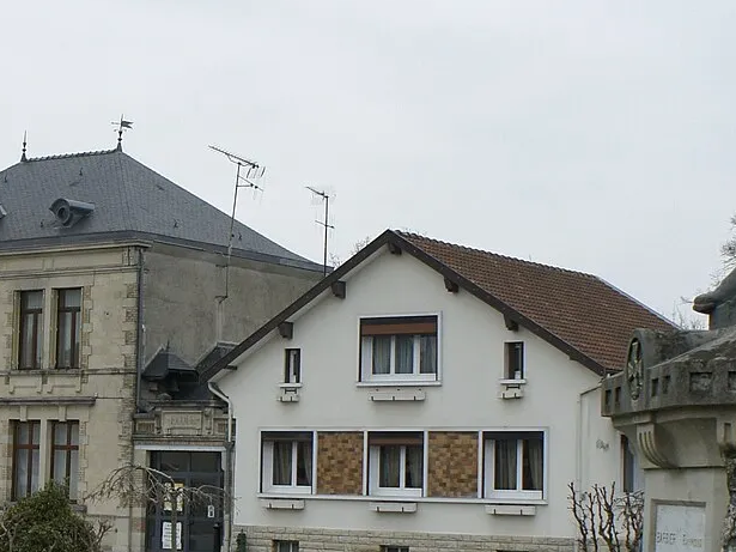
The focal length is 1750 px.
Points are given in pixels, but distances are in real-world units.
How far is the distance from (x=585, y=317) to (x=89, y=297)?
13.6 m

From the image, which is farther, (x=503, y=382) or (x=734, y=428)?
(x=503, y=382)

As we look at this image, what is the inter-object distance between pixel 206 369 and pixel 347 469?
7.85 metres

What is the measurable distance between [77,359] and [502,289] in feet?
44.4

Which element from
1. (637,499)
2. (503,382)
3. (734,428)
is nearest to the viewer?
(734,428)

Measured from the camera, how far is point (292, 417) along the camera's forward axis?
131 feet

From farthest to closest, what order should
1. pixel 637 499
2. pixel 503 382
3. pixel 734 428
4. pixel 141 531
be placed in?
pixel 141 531 > pixel 503 382 > pixel 637 499 > pixel 734 428

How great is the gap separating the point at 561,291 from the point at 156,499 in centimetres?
1095

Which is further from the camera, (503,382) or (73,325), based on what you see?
(73,325)

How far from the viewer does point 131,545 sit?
43.7m

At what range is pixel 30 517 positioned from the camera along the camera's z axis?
27.3m

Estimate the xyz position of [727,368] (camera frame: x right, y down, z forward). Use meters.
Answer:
(1.19, 0.31, 6.04)

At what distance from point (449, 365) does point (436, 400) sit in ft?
2.67

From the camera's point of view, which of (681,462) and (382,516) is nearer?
(681,462)

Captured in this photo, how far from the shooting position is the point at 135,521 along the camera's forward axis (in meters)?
43.9

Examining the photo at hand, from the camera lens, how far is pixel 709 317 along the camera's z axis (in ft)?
23.7

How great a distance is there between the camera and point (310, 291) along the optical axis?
39.0 meters

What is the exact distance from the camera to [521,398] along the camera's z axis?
120 ft

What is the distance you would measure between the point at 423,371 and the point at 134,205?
12842 millimetres

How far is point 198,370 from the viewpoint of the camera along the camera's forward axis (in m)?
45.7

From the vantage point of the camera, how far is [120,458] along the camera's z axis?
146ft

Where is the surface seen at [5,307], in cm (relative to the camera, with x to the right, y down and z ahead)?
(-997, 87, 4740)

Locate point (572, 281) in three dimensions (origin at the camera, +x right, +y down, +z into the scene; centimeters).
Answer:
(475, 14, 4209)
